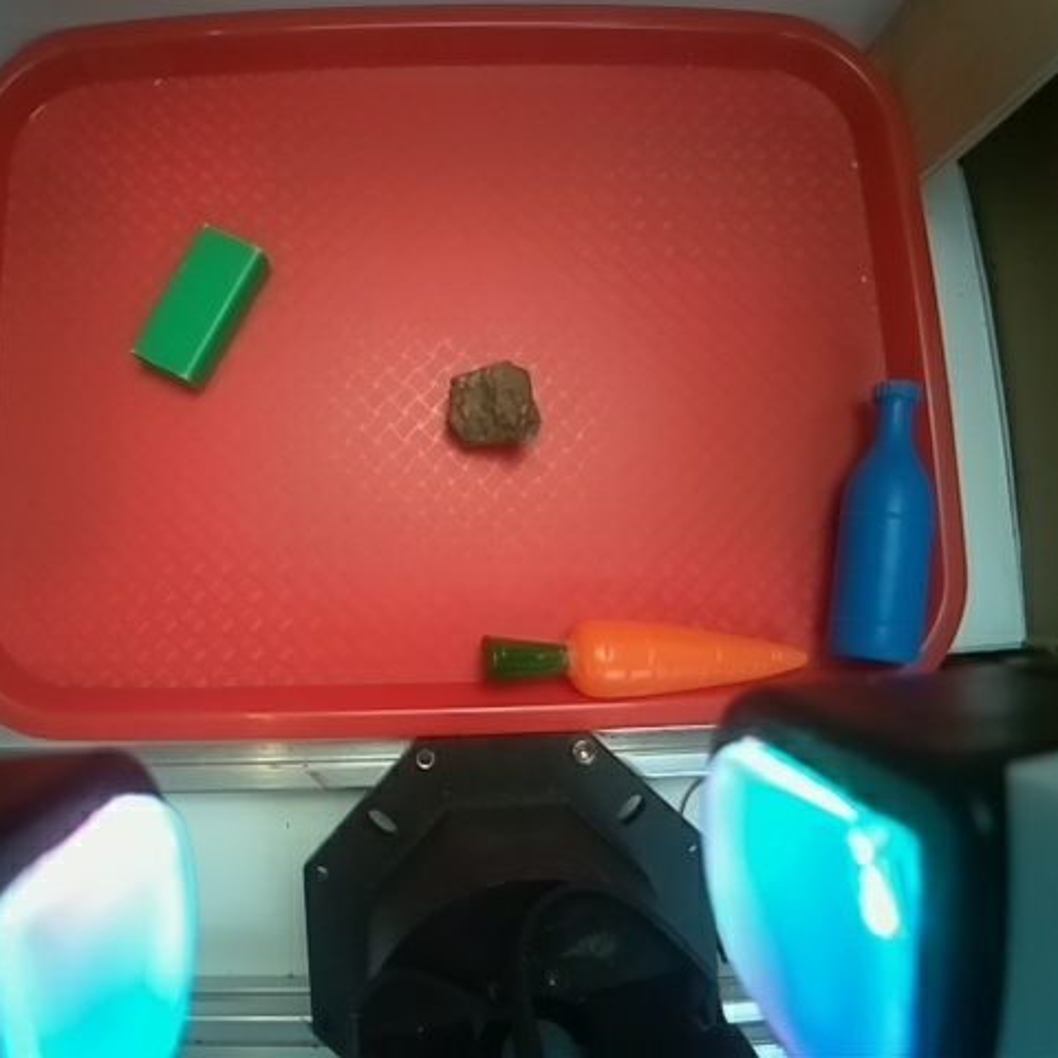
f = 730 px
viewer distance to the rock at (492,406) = 11.3 in
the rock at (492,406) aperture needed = 1.4 in
